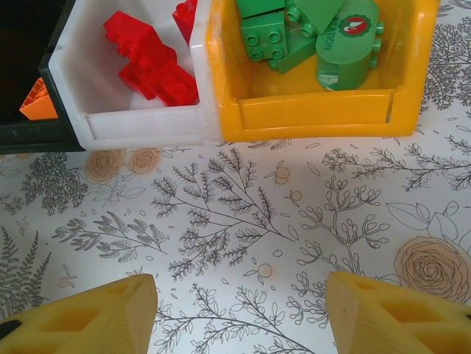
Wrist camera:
The distance between the camera and the orange-yellow bin at (316, 110) comes out to 6.9 inches.
To aim the arm at the white bin at (140, 125), jog it 2.8 inches left and 0.7 inches up.
Compared with the fingertips, the orange-yellow bin at (316, 110) sits off to the side by 1.9 inches right.
The approach-axis offset between the TCP and the white bin at (140, 125) is 5.4 inches.
In the wrist view, the vertical jog that puts the tool tip in line with the orange-yellow bin at (316, 110) is 1.3 inches up.
